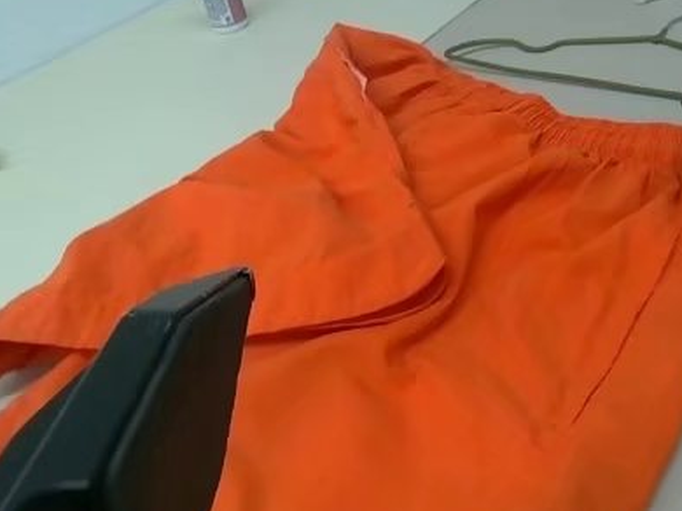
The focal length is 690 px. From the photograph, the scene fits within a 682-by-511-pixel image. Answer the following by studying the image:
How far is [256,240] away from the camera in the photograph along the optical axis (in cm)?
33.0

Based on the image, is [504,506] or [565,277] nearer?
[504,506]

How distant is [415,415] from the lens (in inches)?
10.13

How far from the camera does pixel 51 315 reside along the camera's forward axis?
315mm

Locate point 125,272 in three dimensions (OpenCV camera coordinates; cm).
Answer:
(-10.1, 0.8, 33.4)

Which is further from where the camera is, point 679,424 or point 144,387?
point 679,424

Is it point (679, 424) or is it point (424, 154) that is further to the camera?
point (424, 154)

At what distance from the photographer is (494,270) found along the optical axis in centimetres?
30.4

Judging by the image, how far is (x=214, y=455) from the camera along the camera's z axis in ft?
0.289

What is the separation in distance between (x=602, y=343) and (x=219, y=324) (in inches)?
8.20

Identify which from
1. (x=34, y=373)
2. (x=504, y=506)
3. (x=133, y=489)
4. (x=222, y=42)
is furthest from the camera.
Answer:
(x=222, y=42)

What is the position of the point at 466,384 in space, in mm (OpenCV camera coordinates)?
(48, 50, 262)

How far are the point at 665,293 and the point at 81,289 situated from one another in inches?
10.15

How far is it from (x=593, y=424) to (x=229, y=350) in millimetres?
179

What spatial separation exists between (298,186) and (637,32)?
0.310m

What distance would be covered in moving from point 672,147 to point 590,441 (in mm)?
186

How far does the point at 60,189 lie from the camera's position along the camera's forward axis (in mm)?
488

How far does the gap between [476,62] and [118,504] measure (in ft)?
1.583

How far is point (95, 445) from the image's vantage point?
6.5cm

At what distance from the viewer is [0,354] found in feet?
1.055

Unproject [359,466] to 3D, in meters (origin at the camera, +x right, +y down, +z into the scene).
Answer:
(0.006, 0.075, 0.245)

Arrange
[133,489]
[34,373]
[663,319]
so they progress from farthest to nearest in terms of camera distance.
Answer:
[34,373], [663,319], [133,489]

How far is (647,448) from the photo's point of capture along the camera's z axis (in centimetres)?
22.2
